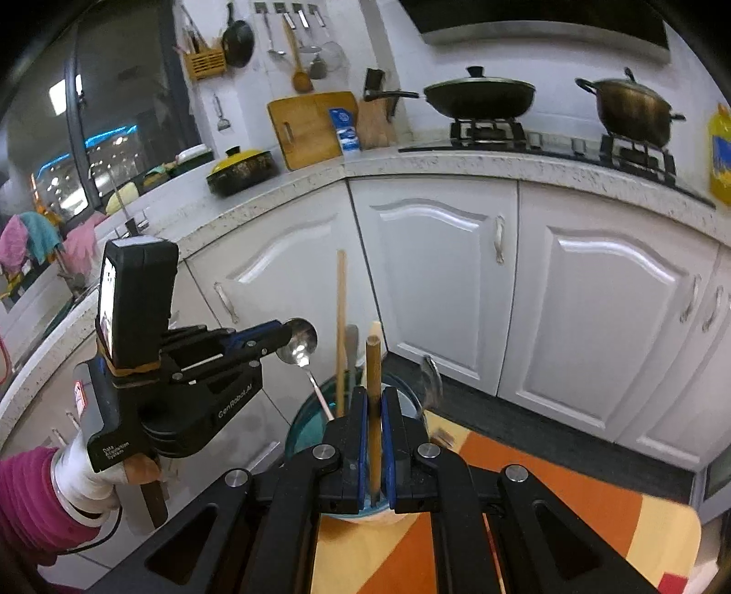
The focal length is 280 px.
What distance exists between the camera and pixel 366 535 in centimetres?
24.0

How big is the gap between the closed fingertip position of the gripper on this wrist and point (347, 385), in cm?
11.9

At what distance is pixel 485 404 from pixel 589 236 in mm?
642

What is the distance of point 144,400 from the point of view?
10.0cm

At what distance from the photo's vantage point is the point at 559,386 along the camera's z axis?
0.618m

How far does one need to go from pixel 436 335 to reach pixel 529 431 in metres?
0.437

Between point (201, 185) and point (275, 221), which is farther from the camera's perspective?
point (201, 185)

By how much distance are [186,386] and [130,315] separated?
0.060 m

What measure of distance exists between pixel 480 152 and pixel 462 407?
0.754m

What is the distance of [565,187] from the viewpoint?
358 millimetres

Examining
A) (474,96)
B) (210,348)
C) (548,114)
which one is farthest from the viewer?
(548,114)

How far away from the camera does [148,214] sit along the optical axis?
0.714 m

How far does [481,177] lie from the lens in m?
0.462

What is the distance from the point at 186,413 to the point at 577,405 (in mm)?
856

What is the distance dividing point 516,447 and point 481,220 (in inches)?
25.49

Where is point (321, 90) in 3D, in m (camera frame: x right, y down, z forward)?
(-0.175, -0.899, 0.792)

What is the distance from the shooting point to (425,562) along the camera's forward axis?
20.3 centimetres

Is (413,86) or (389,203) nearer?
(389,203)

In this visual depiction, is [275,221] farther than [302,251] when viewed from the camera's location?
No

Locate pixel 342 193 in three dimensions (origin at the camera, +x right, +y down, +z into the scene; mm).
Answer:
(-66, -353, 696)

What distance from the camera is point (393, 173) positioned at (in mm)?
569

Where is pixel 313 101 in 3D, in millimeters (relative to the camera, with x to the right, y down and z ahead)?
(-196, -804, 765)

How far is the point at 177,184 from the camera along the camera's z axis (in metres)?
0.764

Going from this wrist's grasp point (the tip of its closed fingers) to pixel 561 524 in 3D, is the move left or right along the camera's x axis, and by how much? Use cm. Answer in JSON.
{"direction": "right", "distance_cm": 4.6}

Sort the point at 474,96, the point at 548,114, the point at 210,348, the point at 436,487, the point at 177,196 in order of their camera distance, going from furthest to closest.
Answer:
the point at 177,196, the point at 548,114, the point at 474,96, the point at 210,348, the point at 436,487

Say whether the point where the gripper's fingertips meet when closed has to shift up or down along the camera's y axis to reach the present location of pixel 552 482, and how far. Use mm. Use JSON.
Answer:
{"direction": "down", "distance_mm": 140}

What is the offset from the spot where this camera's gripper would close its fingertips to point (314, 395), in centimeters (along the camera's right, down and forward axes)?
(-4.9, 2.6, 11.6)
